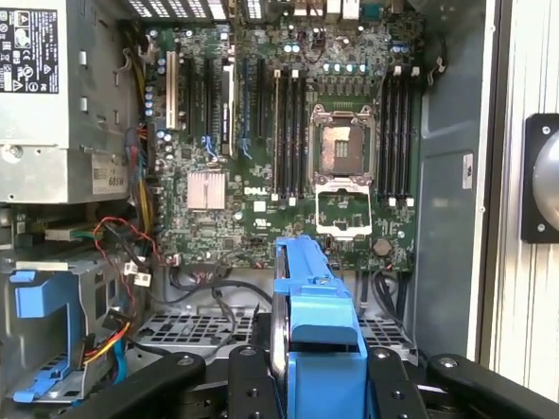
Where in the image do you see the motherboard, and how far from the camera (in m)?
(284,153), 0.439 m

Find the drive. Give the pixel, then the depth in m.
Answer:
[316,362], 0.100 m

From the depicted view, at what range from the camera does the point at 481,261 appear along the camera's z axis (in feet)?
1.009

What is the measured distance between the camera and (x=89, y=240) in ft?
1.289

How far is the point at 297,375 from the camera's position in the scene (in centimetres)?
10.0

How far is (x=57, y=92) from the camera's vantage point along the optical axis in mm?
292

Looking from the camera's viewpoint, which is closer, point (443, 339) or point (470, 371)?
point (470, 371)

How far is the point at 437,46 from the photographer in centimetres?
40.7

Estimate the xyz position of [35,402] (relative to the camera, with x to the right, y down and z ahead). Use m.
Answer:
(-0.211, 0.167, 0.315)

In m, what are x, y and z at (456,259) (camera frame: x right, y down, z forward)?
(0.163, 0.046, 0.345)

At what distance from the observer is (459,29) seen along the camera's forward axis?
359 mm

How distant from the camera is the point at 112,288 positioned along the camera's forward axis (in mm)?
372

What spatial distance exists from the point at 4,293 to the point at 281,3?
0.397 meters

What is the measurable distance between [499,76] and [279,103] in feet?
0.729

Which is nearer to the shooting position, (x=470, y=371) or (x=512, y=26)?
(x=470, y=371)

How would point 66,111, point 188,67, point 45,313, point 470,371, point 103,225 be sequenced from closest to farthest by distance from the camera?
point 470,371 → point 66,111 → point 45,313 → point 103,225 → point 188,67

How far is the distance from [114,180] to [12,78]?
12.4 cm

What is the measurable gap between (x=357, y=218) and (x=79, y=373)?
0.336 m

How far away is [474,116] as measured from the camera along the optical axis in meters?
0.325
